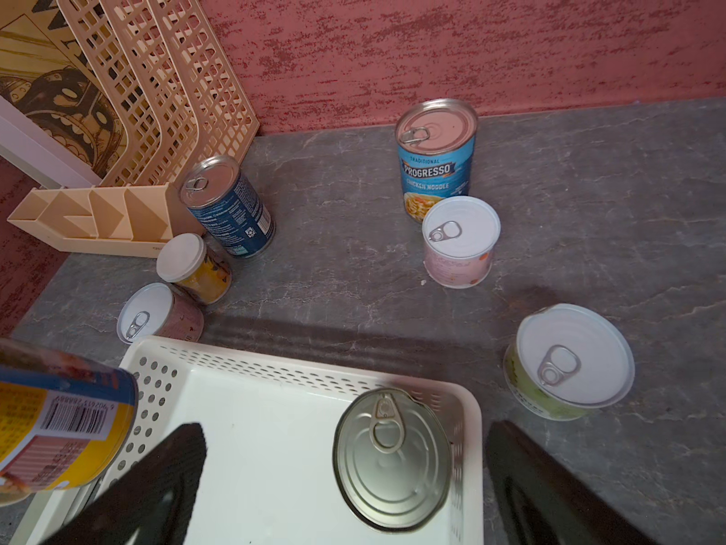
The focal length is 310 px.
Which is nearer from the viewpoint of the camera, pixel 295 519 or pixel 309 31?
pixel 295 519

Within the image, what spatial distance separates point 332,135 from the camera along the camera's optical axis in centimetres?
54.9

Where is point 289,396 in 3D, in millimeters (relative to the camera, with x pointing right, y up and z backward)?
(-82, -126, -330)

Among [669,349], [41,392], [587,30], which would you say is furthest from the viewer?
[587,30]

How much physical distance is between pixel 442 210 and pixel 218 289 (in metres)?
0.30

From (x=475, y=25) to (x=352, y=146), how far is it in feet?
0.74

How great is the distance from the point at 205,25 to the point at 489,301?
0.57 meters

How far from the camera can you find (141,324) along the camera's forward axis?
1.138 feet

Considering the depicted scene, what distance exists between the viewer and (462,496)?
0.20 meters

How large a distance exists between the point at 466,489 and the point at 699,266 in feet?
1.04

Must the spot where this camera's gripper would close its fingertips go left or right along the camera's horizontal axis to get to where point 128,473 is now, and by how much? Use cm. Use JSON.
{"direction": "left", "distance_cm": 5.0}

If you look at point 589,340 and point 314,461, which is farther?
point 314,461

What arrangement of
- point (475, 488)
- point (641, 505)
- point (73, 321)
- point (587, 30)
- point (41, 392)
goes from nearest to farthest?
1. point (41, 392)
2. point (475, 488)
3. point (641, 505)
4. point (587, 30)
5. point (73, 321)

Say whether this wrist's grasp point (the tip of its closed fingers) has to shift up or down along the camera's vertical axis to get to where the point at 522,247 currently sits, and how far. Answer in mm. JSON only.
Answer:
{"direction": "up", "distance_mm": 77}

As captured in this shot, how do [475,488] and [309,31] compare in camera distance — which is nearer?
[475,488]

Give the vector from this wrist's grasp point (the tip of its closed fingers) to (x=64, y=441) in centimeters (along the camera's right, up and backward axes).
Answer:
(-14.3, -3.0, -4.7)

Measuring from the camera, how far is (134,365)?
301 millimetres

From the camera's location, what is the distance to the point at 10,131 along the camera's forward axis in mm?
397

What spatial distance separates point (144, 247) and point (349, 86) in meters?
0.42

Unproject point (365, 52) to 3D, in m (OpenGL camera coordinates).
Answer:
(0.002, 0.319, -0.472)

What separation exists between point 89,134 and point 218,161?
0.28 m

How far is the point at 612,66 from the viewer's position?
17.12 inches

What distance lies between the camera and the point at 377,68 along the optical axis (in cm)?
48.8

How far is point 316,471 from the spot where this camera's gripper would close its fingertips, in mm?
237

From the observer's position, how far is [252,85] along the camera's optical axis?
549 mm

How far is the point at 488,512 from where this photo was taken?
25.9 cm

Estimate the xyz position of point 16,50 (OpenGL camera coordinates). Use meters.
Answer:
(-0.491, 0.292, -0.389)
